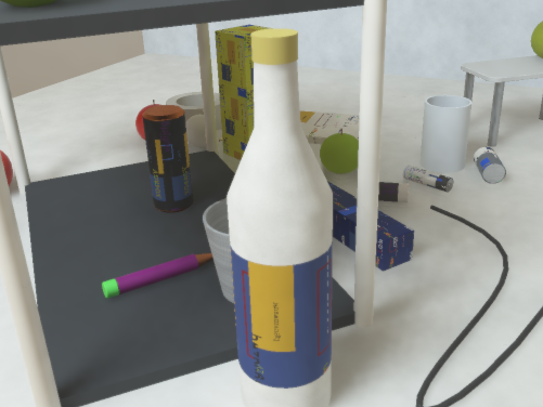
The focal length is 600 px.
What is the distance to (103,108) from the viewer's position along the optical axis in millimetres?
1265

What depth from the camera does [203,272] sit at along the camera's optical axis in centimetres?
66.1

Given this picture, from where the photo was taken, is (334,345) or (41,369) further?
(334,345)

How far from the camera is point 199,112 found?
1084 mm

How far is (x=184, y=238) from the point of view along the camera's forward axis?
0.73 metres

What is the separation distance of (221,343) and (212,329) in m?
0.02

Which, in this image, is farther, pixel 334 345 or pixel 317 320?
pixel 334 345

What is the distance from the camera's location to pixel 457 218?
2.535ft

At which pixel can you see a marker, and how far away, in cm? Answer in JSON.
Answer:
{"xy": [154, 274], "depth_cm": 63.6}

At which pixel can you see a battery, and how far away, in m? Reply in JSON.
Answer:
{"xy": [392, 192], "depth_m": 0.814}

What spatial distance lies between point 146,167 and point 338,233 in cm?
35.3

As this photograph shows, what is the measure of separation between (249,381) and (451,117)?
0.55 m

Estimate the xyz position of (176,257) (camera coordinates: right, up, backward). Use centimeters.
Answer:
(-11.0, -6.2, -69.2)

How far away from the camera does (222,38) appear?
911mm

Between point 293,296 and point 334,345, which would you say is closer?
point 293,296

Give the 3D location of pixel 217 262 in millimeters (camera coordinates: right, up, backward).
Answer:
(-53, -58, -592)

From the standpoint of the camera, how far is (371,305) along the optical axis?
22.90 inches

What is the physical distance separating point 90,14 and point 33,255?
1.319ft

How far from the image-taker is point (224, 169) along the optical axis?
91.5 centimetres
